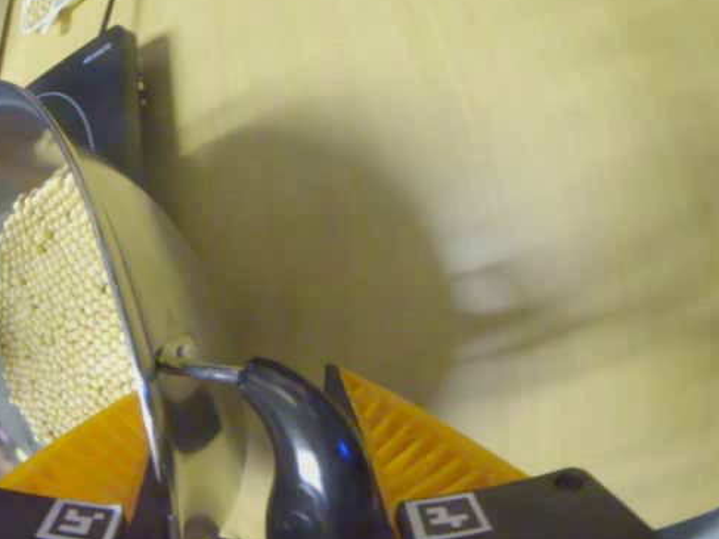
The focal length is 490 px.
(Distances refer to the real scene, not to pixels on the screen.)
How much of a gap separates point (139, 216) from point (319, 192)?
13.2 cm

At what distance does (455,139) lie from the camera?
0.21m

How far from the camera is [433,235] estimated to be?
0.22m

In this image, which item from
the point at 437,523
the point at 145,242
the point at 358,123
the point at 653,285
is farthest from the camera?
the point at 358,123

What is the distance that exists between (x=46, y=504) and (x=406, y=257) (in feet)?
0.62

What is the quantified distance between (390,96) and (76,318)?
20.1 centimetres

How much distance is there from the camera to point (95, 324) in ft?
0.64

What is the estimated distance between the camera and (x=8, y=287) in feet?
0.71

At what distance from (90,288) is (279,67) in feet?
0.57

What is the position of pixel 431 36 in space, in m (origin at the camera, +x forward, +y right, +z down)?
(0.214, 0.043, -0.131)

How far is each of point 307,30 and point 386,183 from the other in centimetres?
11.4

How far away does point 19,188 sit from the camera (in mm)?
206

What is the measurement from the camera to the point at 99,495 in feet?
0.24

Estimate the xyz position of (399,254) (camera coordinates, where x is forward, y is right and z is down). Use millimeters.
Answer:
(227, 19, -8)

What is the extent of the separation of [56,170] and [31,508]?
0.20 meters

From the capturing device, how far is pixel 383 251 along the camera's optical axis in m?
0.23

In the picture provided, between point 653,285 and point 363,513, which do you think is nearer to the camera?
point 363,513

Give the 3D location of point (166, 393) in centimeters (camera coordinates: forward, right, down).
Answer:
(9.7, -4.1, 3.3)

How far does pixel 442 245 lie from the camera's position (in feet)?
0.72

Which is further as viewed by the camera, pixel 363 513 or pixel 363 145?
pixel 363 145

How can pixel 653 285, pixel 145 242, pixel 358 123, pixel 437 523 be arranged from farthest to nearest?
pixel 358 123
pixel 653 285
pixel 145 242
pixel 437 523

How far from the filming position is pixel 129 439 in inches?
3.87
